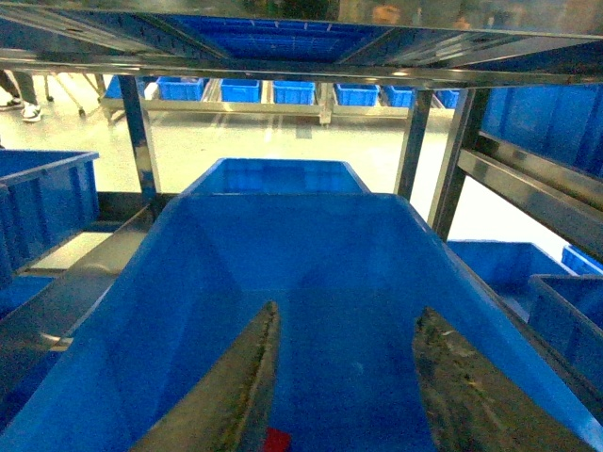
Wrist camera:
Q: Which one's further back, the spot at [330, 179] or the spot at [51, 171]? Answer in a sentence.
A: I'd go with the spot at [330, 179].
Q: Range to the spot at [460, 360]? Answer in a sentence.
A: It's about 7.8 cm away.
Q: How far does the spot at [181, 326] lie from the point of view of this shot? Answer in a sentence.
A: It's about 48.3 cm away.
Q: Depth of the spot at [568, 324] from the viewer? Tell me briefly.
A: Estimated at 66.3 cm.
